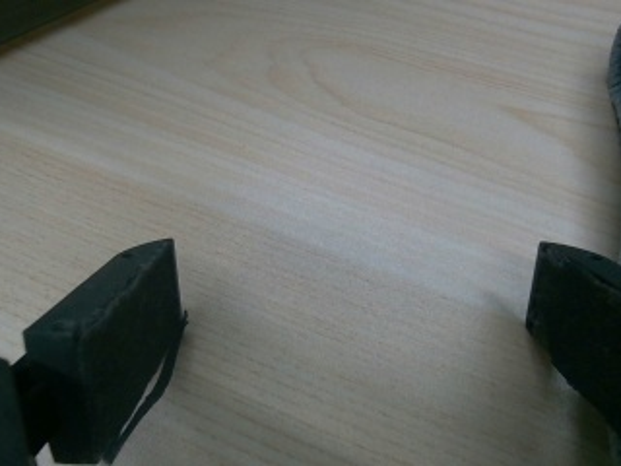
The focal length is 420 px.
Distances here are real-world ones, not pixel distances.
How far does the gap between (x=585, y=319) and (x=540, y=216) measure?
0.166ft

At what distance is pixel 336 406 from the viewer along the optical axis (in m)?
0.093

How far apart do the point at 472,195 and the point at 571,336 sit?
5.3cm

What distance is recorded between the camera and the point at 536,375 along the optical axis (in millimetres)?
96

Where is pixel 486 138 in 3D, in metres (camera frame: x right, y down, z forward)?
(0.055, -0.029, 0.130)

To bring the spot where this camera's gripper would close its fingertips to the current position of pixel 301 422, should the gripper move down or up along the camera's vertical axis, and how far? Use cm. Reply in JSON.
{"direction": "down", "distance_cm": 3.3}

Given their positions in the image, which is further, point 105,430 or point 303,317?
point 303,317

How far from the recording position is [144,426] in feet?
0.301

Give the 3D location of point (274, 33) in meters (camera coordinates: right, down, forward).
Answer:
(-0.013, -0.073, 0.155)

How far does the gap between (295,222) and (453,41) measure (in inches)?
3.72

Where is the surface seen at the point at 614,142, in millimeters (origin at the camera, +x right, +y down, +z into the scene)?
(95, -28, 130)

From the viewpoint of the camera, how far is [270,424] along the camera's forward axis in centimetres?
9.2

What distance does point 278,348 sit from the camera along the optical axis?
3.93 inches

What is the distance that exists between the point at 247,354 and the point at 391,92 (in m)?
0.096

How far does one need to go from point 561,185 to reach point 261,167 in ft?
0.291

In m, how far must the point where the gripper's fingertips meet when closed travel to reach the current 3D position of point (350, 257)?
0.002

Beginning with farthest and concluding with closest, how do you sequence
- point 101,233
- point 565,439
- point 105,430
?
point 101,233
point 565,439
point 105,430

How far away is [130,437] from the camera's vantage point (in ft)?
0.297

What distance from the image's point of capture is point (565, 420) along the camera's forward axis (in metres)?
0.092

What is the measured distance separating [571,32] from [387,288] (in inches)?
5.05

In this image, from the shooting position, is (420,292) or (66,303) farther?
(420,292)

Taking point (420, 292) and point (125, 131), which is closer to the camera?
point (420, 292)

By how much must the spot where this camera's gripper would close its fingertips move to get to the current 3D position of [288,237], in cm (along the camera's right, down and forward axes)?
(-1.7, -0.7, 0.2)

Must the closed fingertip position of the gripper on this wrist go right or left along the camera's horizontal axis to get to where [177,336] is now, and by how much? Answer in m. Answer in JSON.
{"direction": "left", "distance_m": 0.041}

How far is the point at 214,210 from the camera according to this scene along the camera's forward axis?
0.118 meters

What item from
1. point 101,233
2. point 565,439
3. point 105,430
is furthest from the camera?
point 101,233

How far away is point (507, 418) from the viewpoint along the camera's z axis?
92 mm
